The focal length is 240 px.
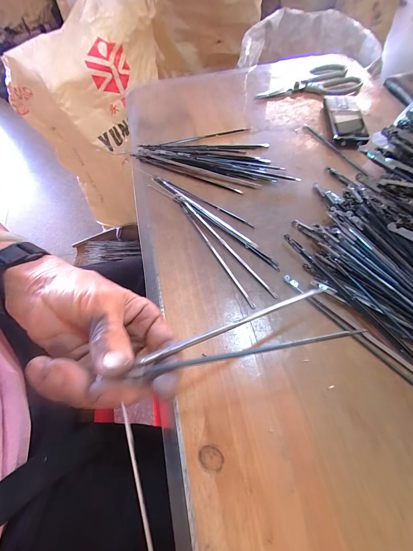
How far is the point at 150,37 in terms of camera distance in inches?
26.98

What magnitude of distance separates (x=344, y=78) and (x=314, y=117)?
13.8 cm

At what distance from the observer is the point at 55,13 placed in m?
1.517

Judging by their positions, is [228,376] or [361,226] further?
[361,226]

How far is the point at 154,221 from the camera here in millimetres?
325

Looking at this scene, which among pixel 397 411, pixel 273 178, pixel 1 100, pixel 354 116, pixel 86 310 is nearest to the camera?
pixel 86 310

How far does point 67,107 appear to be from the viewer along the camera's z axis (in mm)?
603

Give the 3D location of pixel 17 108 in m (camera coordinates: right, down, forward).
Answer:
(-0.474, -0.418, 0.616)

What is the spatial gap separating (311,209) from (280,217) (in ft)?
0.142

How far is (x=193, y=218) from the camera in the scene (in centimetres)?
31.8

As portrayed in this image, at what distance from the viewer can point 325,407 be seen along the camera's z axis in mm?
212

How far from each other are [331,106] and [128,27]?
22.94 inches

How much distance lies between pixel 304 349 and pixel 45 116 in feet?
2.625

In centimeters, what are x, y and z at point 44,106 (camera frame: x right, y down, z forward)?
(-39.4, -41.3, 59.7)

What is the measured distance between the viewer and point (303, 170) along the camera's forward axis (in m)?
0.355

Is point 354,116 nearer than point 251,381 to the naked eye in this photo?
No

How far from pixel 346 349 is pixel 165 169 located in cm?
33.6

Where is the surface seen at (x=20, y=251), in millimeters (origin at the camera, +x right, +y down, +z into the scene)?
(-161, -21, 212)

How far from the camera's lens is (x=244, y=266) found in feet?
0.921

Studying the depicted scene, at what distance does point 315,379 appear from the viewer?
224 mm

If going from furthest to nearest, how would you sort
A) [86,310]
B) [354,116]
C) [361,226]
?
[354,116], [361,226], [86,310]

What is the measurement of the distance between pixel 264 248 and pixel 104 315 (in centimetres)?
20.4

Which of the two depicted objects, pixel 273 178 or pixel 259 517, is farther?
pixel 273 178
